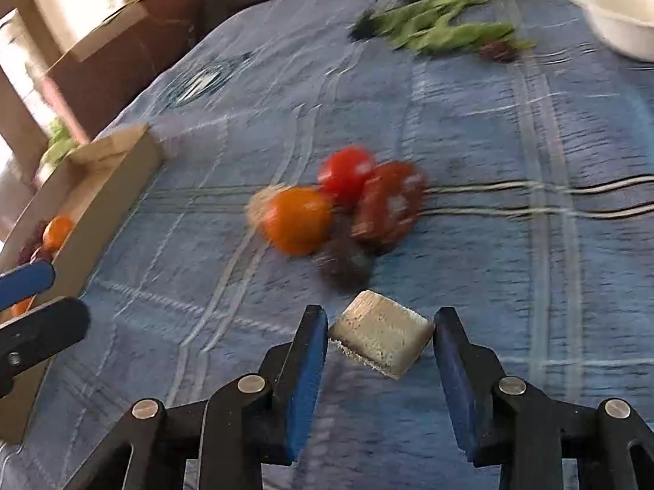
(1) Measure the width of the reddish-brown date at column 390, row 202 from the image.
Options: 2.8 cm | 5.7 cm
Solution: 2.8 cm
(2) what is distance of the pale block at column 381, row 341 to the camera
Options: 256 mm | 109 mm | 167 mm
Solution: 109 mm
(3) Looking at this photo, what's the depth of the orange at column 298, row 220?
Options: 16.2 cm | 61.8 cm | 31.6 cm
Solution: 16.2 cm
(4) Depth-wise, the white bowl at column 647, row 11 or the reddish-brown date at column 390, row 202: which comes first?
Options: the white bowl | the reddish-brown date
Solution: the reddish-brown date
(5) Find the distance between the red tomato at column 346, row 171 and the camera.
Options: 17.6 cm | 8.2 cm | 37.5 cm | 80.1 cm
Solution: 17.6 cm
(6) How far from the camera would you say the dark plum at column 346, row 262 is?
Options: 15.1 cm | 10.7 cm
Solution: 15.1 cm
